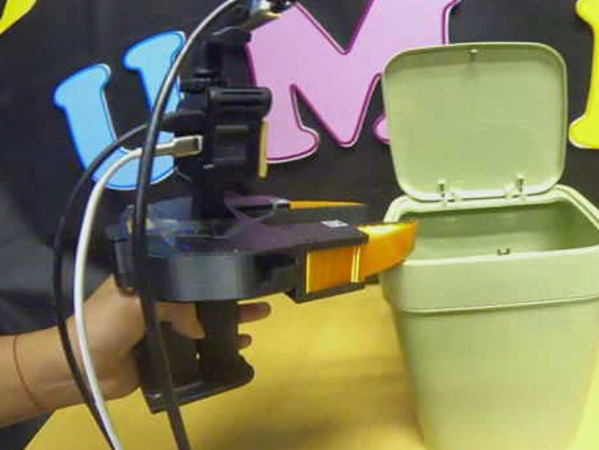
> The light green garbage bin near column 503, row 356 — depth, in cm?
29.8cm
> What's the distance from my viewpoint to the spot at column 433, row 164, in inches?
17.5in
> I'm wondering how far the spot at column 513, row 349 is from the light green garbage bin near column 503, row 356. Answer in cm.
1.0cm
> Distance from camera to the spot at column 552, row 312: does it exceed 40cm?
no
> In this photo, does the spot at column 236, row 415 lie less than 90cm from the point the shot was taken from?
yes
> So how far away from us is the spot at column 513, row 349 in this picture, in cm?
29.4cm
